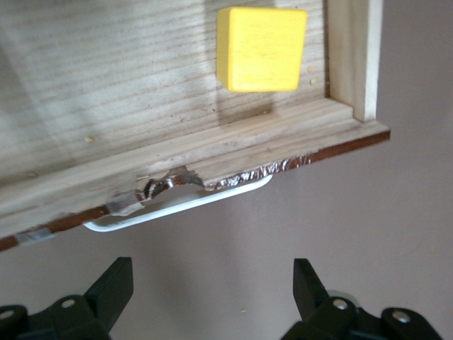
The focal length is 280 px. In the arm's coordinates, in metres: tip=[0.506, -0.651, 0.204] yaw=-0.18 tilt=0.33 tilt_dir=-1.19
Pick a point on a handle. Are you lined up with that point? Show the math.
Handle: at (177, 209)
Where the gripper would land: (198, 206)
Error right in the image ≈ -0.019 m
Error up in the image ≈ 0.003 m
Image right, in the arm's axes = (cos(yaw), sin(yaw)) = (cos(-0.18), sin(-0.18)) = (0.984, -0.179)
Image up, in the arm's axes = (-sin(yaw), cos(yaw)) = (0.179, 0.984)
Move = error right × image right + error up × image up = -0.019 × (0.984, -0.179) + 0.003 × (0.179, 0.984) = (-0.018, 0.006) m
Target = tip + move = (0.506, -0.651) + (-0.018, 0.006) = (0.488, -0.645) m
Distance to move = √((-0.018)² + 0.006²) = 0.019 m
Lined up (within 0.02 m)? 0.019 < 0.02, so yes
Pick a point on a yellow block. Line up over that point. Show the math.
Yellow block: at (260, 48)
Where the gripper would land: (198, 206)
Error right in the image ≈ 0.043 m
Error up in the image ≈ 0.129 m
Image right, in the arm's axes = (cos(yaw), sin(yaw)) = (cos(-0.18), sin(-0.18)) = (0.984, -0.179)
Image up, in the arm's axes = (-sin(yaw), cos(yaw)) = (0.179, 0.984)
Move = error right × image right + error up × image up = 0.043 × (0.984, -0.179) + 0.129 × (0.179, 0.984) = (0.065, 0.119) m
Target = tip + move = (0.506, -0.651) + (0.065, 0.119) = (0.571, -0.532) m
Distance to move = √(0.065² + 0.119²) = 0.136 m
Lined up before the move (within 0.02 m)? 0.136 ≥ 0.02, so no
